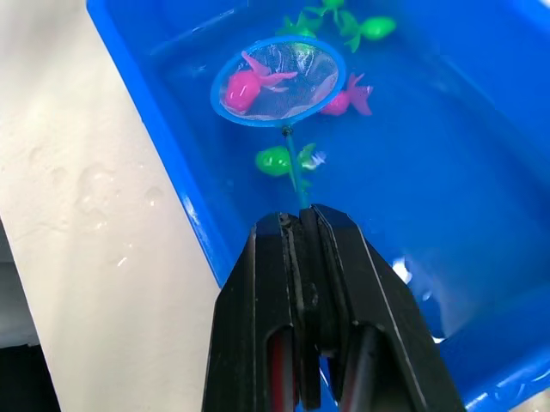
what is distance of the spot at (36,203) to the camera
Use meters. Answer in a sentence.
Looking through the camera, the spot at (36,203) is about 0.257 m away.
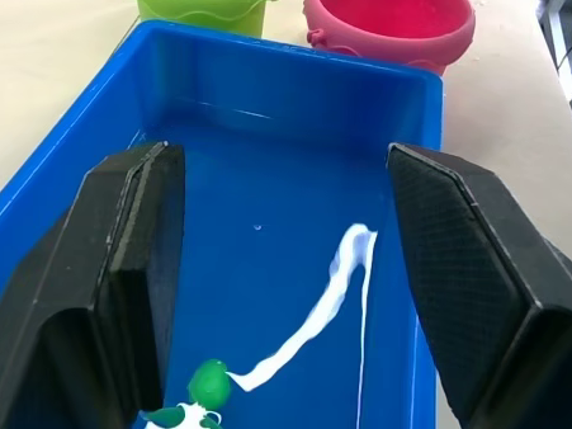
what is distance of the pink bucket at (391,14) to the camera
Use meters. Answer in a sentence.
Looking through the camera, the pink bucket at (391,14) is about 0.383 m away.
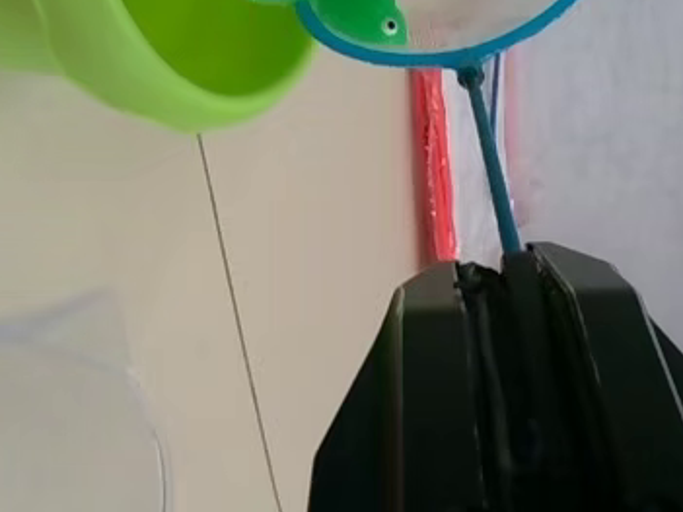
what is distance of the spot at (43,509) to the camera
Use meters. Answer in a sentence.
Looking through the camera, the spot at (43,509) is about 0.259 m away.
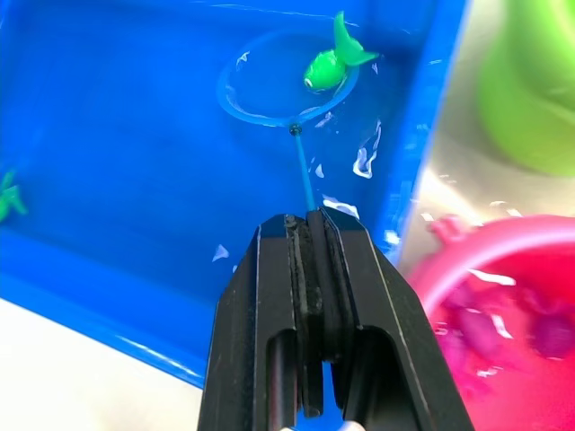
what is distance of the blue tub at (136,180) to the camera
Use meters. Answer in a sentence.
Looking through the camera, the blue tub at (136,180) is about 0.201 m away.
